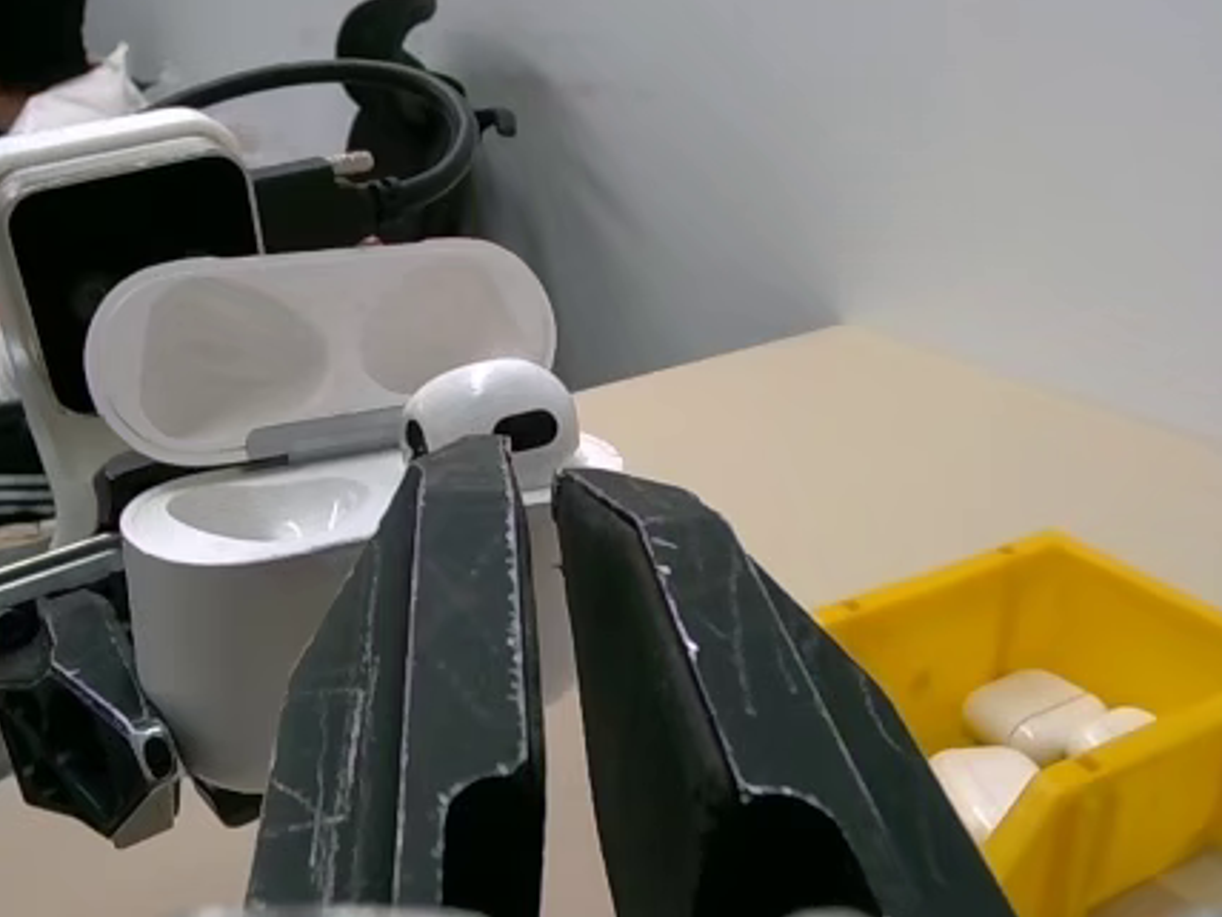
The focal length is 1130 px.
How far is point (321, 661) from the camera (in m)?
0.066
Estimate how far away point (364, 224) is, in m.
0.227
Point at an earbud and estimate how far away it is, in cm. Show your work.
Location: (512, 401)
Edge pixels: (415, 395), (577, 440)
Span in the image = √((577 − 415)² + (440 − 395)²) = 168 px
True span ≈ 2.3 cm
Distance from the camera = focal length × true span / span in the image = 1130 × 2.3 / 168 = 15.5 cm
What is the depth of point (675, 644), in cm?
6.8
